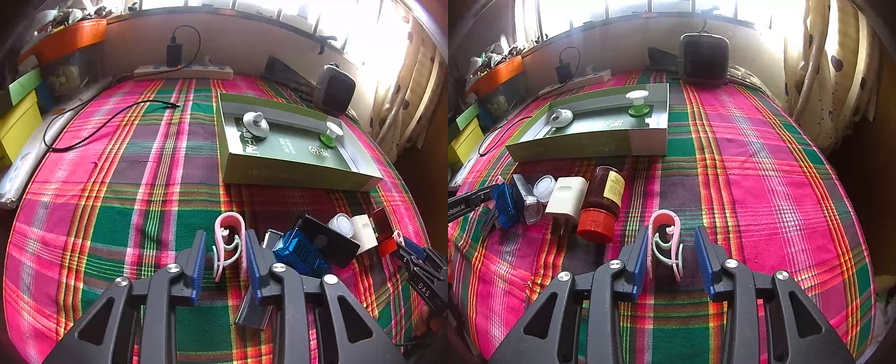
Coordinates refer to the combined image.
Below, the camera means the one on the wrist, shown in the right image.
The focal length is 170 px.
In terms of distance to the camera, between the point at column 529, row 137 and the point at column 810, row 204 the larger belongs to the point at column 529, row 137.
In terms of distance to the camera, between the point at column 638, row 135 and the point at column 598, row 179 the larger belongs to the point at column 638, row 135.
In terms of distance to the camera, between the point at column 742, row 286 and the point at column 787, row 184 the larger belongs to the point at column 787, row 184.
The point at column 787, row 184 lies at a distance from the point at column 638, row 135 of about 0.169 m.
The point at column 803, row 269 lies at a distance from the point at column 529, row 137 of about 0.402 m.
